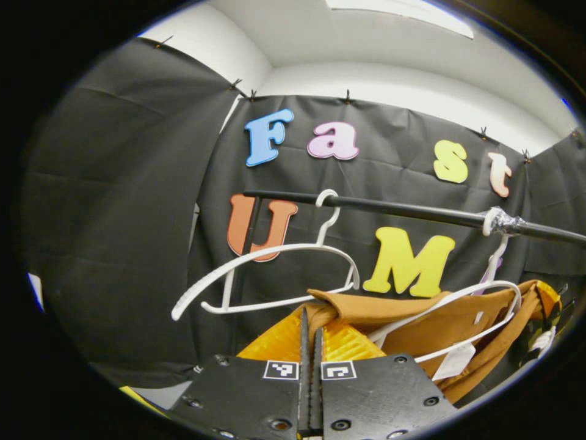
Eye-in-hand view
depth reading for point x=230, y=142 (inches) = 32.4
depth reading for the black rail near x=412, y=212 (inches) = 7.0
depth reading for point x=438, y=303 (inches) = 4.7
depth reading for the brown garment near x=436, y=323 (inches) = 5.1
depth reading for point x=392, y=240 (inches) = 25.2
